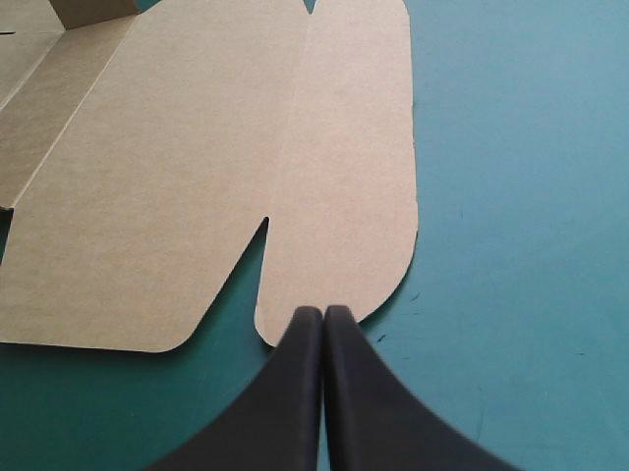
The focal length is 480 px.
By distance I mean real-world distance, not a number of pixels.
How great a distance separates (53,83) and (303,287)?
319 mm

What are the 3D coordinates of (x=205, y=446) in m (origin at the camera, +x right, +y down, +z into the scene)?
(-0.014, 0.031, 0.065)

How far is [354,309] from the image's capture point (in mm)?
282

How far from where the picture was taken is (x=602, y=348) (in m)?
0.260

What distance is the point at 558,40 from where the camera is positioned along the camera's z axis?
0.445m

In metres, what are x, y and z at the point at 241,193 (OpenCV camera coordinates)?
(-0.052, -0.014, 0.347)

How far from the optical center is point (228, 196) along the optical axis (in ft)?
1.134

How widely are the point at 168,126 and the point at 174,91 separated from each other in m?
0.046

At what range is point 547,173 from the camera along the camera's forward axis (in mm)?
342

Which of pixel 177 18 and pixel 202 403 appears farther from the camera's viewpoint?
pixel 177 18

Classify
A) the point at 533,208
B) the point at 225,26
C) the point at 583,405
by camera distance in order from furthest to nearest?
the point at 225,26
the point at 533,208
the point at 583,405

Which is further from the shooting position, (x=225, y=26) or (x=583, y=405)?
(x=225, y=26)

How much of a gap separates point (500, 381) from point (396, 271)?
0.082m

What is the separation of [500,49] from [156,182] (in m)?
0.321

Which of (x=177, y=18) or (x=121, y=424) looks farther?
(x=177, y=18)

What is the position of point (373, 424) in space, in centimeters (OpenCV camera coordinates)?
(0.9, 3.1, 7.0)

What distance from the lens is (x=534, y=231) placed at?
311 millimetres

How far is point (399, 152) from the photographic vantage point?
365mm

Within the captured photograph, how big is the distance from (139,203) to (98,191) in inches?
1.36

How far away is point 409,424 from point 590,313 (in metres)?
0.248

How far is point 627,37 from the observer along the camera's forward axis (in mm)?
441

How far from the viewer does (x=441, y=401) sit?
24.8 cm

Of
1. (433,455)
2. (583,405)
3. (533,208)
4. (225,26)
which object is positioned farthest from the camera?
(225,26)
